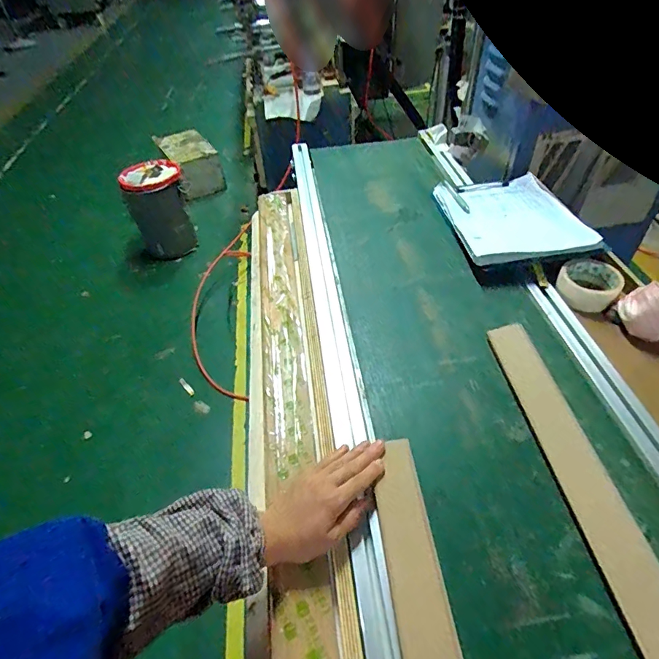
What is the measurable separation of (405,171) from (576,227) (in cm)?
40.6

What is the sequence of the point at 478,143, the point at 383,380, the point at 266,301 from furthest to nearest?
the point at 478,143 > the point at 266,301 > the point at 383,380

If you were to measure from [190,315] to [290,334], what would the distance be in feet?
5.272

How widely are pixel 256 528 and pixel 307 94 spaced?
2.292 metres

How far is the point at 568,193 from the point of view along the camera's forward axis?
1.150m

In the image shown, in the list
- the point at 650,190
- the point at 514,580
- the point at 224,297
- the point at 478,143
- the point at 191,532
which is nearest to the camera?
the point at 191,532

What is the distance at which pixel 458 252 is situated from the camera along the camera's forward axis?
79.4cm

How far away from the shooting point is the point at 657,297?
24.12 inches

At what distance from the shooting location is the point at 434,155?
3.493 feet

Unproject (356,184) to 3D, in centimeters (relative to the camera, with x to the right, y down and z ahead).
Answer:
(6.7, -35.3, 102.9)

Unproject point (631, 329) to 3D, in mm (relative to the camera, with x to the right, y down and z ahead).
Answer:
(458, -1, 640)

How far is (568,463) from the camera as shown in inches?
19.27

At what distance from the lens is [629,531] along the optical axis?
42.2 centimetres

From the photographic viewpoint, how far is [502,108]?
984 mm

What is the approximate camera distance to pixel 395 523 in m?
0.454

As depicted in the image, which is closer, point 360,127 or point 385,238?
point 385,238

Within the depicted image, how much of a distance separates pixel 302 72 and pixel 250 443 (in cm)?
209.7

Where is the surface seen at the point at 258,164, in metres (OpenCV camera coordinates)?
(-0.433, -1.007, 2.573)

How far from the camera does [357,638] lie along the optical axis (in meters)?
0.401

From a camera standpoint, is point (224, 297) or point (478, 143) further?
point (224, 297)

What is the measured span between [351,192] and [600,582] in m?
0.861

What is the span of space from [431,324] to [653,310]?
317 millimetres
